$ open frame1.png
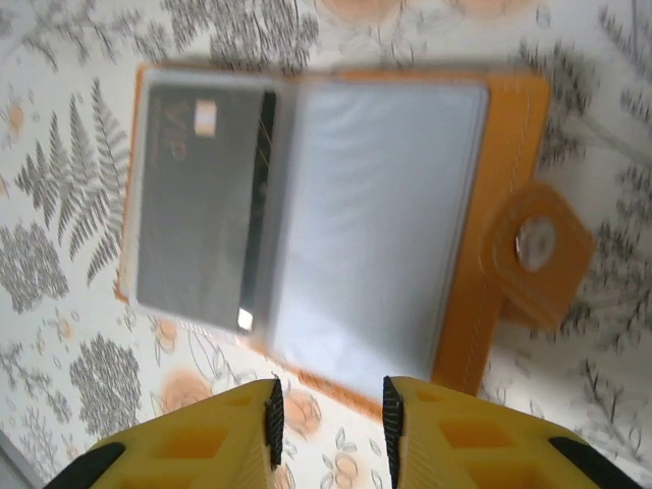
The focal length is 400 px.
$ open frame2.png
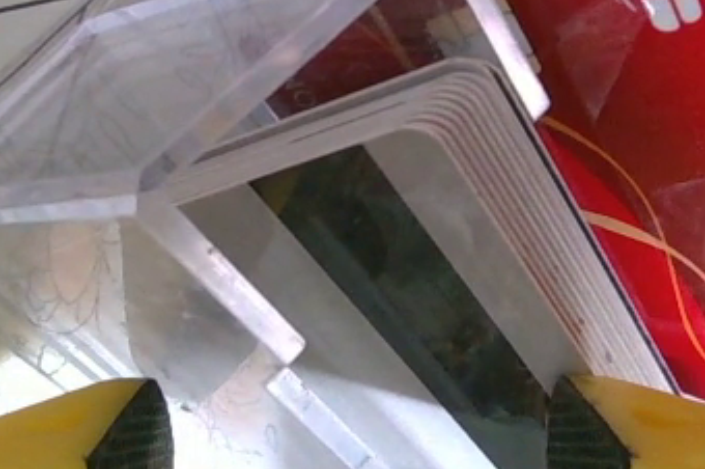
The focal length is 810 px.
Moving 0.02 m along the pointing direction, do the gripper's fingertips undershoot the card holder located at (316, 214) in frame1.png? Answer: Yes.
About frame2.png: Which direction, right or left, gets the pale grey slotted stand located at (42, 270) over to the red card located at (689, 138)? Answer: Right.
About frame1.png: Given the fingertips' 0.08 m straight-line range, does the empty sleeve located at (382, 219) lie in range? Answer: Yes.
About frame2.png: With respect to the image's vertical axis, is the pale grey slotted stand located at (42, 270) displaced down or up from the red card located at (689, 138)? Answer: Down.
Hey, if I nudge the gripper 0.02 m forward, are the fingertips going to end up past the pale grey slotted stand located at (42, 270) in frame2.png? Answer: Yes.
